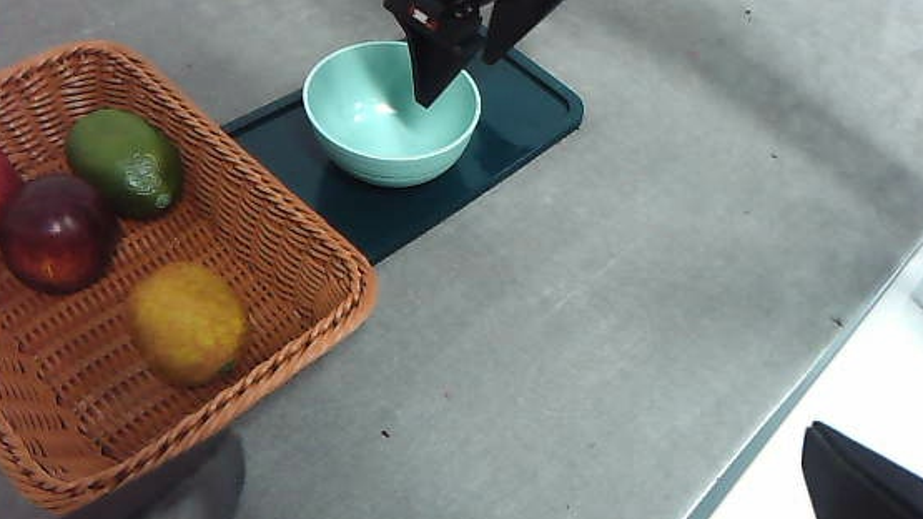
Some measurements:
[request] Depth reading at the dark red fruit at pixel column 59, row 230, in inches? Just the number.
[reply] 16.4
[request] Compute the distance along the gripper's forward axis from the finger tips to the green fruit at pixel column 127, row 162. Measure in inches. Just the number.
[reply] 13.4
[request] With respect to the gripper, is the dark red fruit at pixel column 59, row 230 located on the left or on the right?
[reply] left
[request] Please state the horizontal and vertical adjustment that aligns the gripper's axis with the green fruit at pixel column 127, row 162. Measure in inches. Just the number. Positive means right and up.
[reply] -9.4, -1.2
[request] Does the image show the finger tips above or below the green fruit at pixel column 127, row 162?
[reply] below
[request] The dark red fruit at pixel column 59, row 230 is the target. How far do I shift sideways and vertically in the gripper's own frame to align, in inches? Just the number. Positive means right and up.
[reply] -10.1, -2.2
